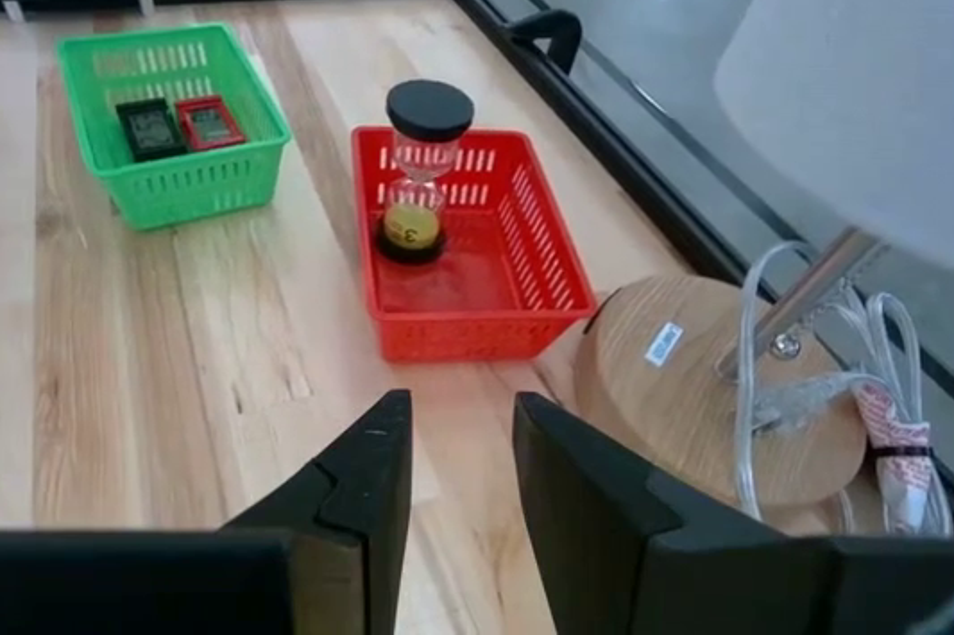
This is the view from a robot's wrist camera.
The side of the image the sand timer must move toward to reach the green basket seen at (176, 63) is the left.
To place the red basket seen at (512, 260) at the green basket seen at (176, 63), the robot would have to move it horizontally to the left in the image.
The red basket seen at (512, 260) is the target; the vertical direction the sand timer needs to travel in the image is down.
